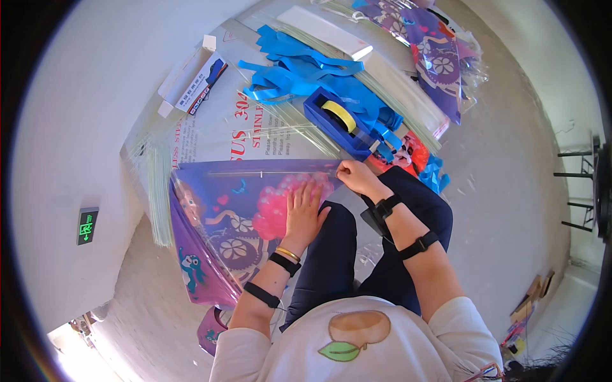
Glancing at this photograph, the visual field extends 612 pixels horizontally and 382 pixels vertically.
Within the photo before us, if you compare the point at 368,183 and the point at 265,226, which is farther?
the point at 265,226

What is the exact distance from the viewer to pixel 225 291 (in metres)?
0.548

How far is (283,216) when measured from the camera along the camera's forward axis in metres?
0.533

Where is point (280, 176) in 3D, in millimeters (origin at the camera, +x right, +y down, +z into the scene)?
(-88, -45, 528)

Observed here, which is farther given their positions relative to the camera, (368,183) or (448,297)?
(368,183)

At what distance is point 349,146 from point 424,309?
39.1cm

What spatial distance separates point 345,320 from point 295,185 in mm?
367

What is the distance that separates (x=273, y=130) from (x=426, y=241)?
0.466 meters

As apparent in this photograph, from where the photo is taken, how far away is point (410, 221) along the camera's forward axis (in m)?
0.328

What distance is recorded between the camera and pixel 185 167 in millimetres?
537

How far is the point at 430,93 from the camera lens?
1.573 feet

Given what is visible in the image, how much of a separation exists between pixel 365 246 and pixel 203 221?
0.790 metres

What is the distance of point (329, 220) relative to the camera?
0.494 meters

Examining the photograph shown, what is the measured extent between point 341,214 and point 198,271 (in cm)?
51.0

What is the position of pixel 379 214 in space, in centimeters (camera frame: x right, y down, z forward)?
(13.5, 4.4, 38.1)

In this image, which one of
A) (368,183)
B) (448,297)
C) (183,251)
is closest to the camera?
(448,297)

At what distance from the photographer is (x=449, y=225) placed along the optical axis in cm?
38.0

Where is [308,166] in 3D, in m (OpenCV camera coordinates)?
(-0.012, -0.072, 0.530)

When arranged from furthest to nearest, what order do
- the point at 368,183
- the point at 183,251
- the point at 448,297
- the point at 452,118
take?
the point at 183,251 → the point at 452,118 → the point at 368,183 → the point at 448,297

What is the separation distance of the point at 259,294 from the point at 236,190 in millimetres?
301

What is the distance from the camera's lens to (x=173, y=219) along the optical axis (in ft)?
1.767

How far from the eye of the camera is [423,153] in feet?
2.656

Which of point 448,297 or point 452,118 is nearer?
point 448,297
